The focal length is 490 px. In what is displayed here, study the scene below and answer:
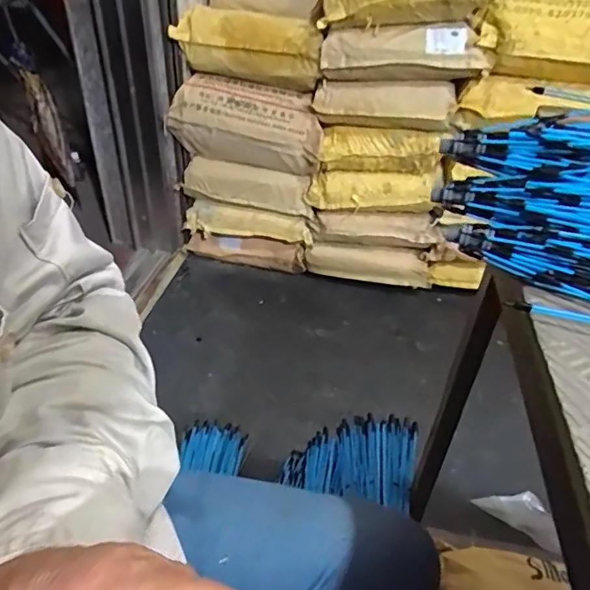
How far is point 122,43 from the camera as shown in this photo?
132.3cm

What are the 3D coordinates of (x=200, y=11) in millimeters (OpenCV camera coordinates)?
(-243, -734, 1266)

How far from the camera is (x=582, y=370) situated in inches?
12.89

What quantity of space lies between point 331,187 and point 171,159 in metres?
0.503

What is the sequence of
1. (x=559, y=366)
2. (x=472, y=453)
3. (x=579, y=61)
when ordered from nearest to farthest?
1. (x=559, y=366)
2. (x=472, y=453)
3. (x=579, y=61)

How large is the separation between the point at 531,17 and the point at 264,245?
3.085 ft

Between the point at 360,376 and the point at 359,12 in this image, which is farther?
the point at 360,376

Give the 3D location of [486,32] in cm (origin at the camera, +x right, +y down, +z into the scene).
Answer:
(47.7, -65.3, 121.8)

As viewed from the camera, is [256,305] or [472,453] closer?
[472,453]

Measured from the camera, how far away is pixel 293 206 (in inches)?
59.86

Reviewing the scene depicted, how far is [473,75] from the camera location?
1.252m

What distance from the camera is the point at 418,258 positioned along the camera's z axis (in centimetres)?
154.0

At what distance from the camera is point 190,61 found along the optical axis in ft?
4.390

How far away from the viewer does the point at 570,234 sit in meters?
0.380

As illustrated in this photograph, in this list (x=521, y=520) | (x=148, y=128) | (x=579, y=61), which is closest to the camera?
(x=521, y=520)

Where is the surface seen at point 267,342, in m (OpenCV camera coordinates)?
(-0.081, 0.140, 1.428)

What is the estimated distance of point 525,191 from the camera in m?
0.389

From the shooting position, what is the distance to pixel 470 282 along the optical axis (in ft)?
5.035

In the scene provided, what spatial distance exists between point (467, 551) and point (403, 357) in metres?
0.639

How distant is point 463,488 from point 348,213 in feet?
2.718

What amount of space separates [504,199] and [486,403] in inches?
31.84

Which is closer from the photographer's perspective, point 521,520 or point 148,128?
point 521,520

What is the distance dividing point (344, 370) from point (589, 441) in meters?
1.081
